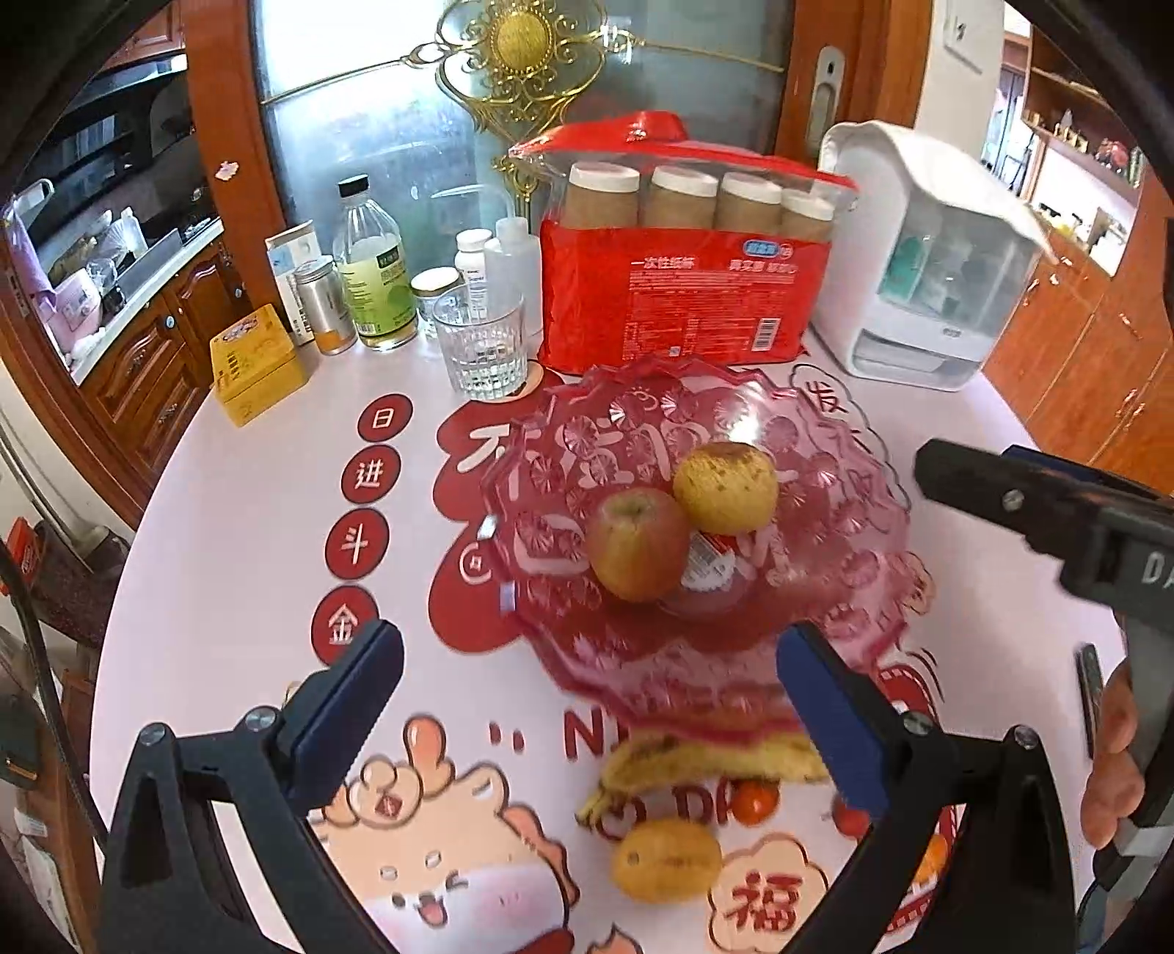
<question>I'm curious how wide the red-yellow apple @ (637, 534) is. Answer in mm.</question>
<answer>roughly 61 mm</answer>
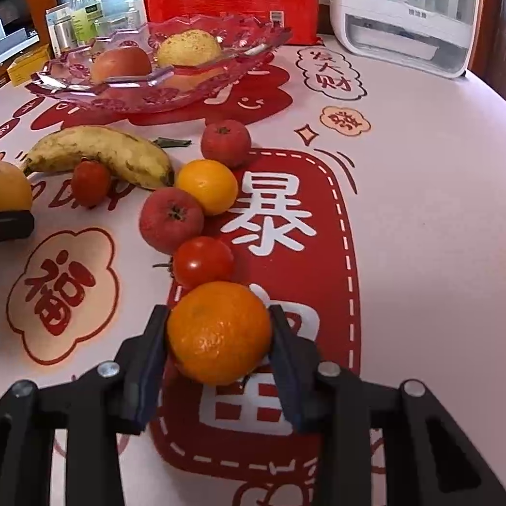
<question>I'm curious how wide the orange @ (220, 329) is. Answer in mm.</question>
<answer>roughly 37 mm</answer>
